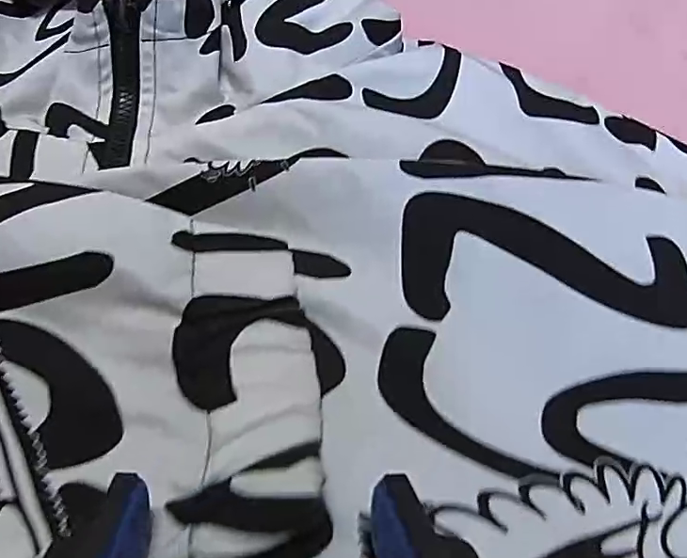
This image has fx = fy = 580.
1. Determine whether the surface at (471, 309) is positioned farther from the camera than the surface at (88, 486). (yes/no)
Yes.
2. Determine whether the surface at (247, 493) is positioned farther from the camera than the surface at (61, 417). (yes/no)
No.
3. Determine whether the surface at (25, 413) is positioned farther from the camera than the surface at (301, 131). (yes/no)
No.
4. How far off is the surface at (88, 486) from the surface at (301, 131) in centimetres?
15.7
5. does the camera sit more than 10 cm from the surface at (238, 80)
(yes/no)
Yes.
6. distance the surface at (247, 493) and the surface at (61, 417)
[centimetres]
6.2
